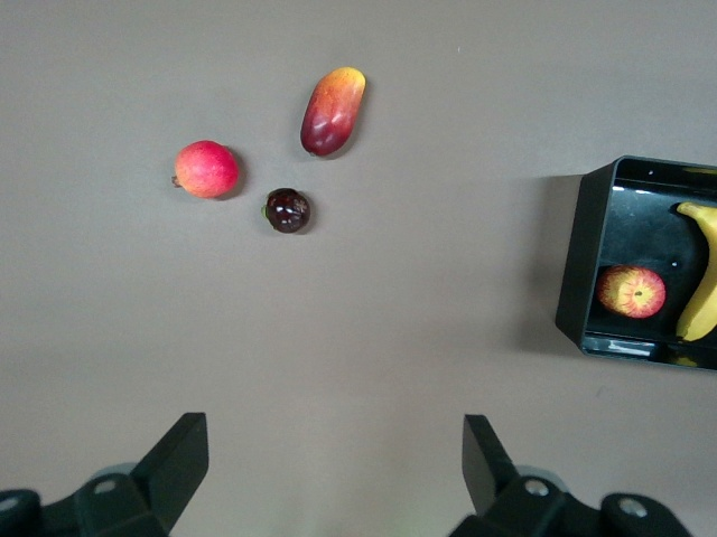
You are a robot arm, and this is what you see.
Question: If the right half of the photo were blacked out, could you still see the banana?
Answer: no

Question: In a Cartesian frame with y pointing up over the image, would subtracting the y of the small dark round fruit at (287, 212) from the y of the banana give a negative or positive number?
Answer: negative

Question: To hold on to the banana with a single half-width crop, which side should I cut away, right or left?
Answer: left

